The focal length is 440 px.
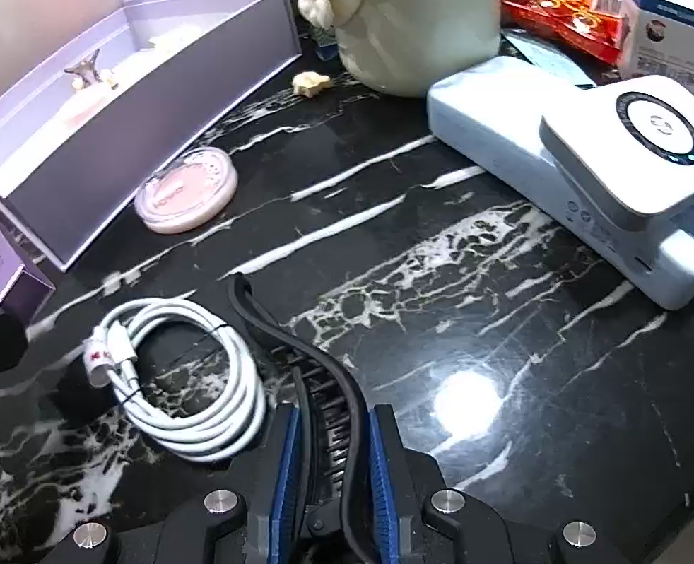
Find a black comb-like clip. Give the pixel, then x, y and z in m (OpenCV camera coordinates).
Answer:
[315,377], at (-0.010, 0.031, 0.138)

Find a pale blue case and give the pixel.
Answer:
(513, 123)

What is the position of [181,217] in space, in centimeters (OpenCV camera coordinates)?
(-7.9, -3.2, 19.8)

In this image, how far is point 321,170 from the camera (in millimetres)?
212

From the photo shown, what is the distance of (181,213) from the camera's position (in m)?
0.197

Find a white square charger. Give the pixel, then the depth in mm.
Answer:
[640,151], 125 mm

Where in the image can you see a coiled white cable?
(188,384)

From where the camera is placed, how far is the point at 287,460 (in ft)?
0.296

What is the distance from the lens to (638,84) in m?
0.144

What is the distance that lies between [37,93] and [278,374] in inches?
14.67

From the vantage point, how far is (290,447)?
95 millimetres

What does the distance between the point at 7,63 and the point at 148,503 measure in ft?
1.447

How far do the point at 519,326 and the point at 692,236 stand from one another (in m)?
0.078

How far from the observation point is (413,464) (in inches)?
3.58

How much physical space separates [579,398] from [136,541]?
0.447ft

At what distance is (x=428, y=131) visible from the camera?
21.9 centimetres

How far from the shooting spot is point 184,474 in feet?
0.441

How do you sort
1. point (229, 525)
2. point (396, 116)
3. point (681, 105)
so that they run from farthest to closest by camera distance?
1. point (396, 116)
2. point (681, 105)
3. point (229, 525)

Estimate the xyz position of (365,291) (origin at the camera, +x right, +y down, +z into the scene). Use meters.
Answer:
(0.007, 0.004, 0.167)

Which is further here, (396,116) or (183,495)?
(396,116)

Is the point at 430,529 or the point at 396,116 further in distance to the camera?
the point at 396,116
